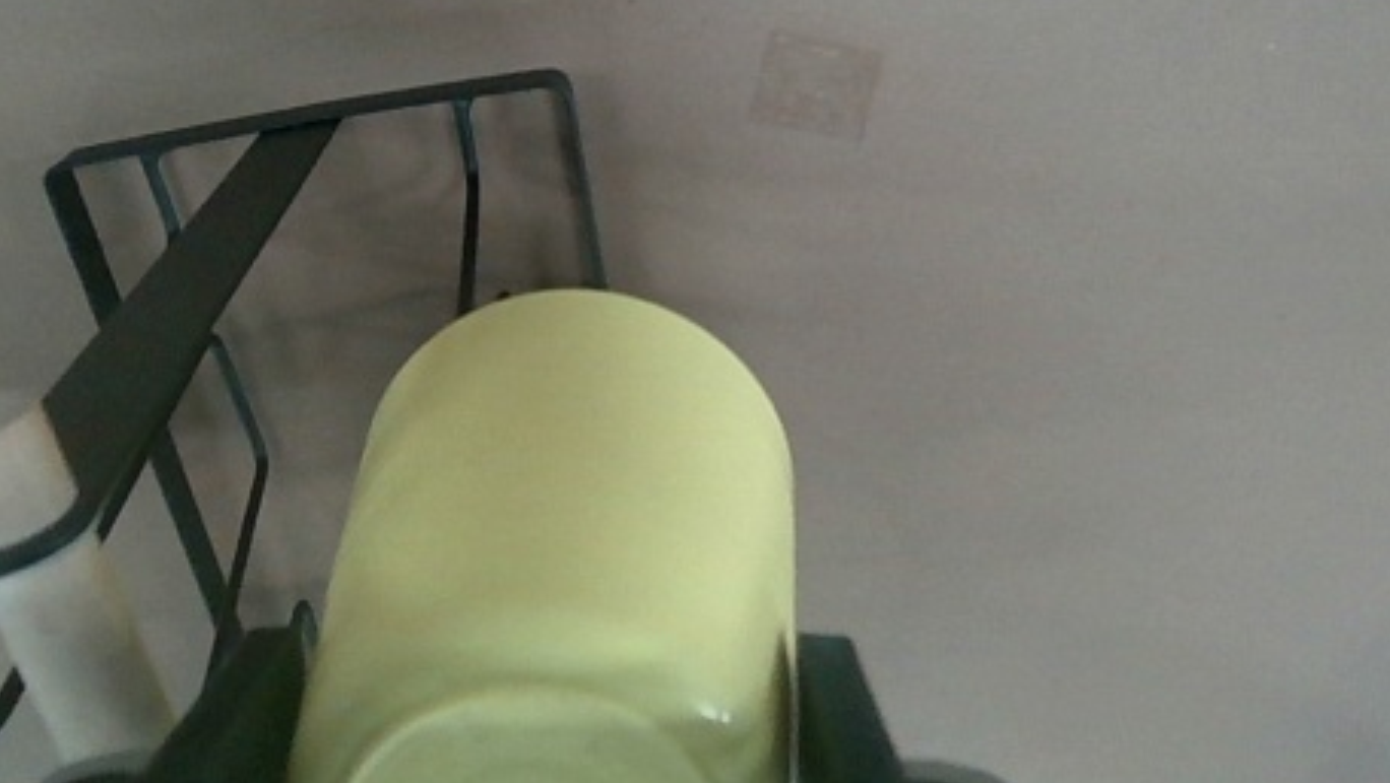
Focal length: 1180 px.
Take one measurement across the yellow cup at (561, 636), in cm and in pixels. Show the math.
Physical span ≈ 5.8 cm
Opposite edges: (321, 636), (791, 636)
Span in pixels = 791 - 321 = 470 px
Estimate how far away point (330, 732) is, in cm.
13.2
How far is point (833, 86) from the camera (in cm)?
29.6
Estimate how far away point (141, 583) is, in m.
0.348
